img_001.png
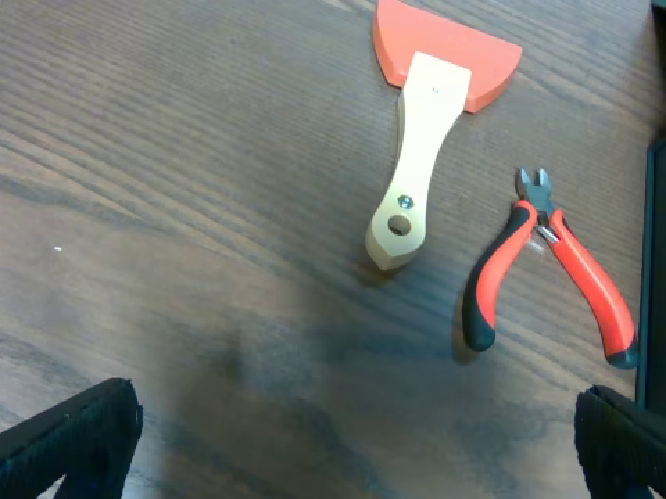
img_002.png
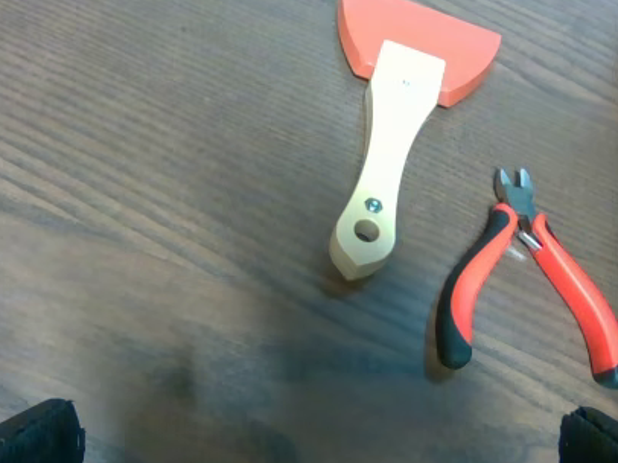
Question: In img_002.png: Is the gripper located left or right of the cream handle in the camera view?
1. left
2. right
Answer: 1

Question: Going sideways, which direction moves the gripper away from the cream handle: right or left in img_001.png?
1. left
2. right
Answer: 1

